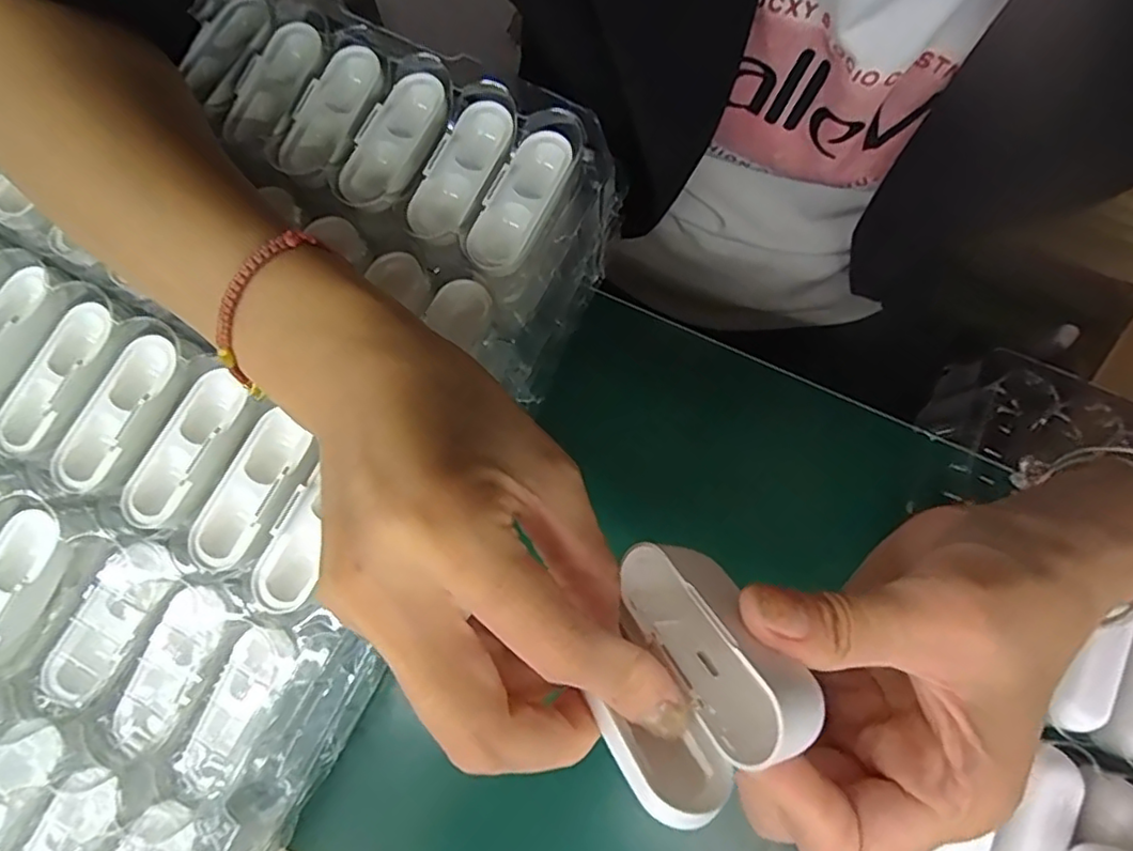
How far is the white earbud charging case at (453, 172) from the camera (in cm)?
27.3
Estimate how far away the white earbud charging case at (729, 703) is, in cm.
17.3
